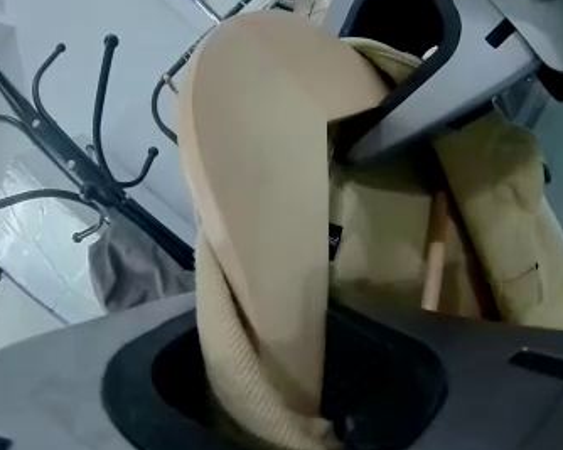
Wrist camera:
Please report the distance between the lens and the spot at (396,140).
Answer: 10.0 centimeters
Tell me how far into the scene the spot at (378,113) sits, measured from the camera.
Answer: 10.2 centimeters
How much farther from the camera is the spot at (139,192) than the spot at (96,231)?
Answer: 44.2 centimeters
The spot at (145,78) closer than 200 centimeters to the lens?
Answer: yep
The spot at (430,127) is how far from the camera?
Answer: 8.9 centimeters
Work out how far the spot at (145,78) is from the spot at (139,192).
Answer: 45.2 centimeters
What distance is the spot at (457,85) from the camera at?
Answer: 7.6 centimeters
